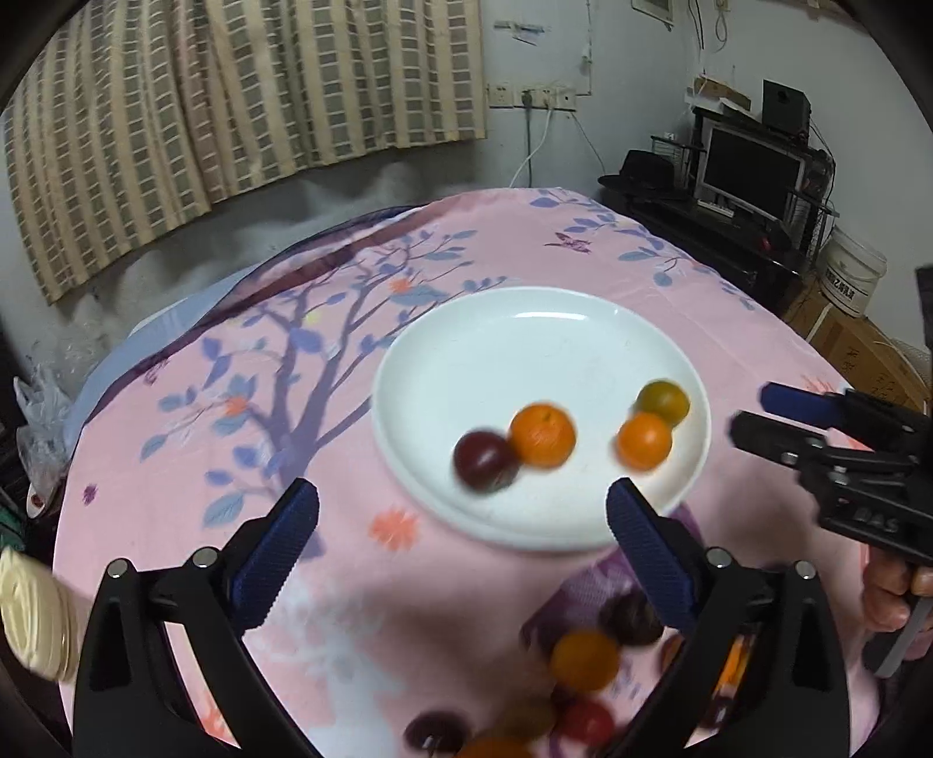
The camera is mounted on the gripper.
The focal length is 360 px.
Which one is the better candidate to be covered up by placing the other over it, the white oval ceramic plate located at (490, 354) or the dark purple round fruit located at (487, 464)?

the dark purple round fruit

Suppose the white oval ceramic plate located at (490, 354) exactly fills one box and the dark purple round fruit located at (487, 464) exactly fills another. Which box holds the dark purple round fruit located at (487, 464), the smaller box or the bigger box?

the smaller box

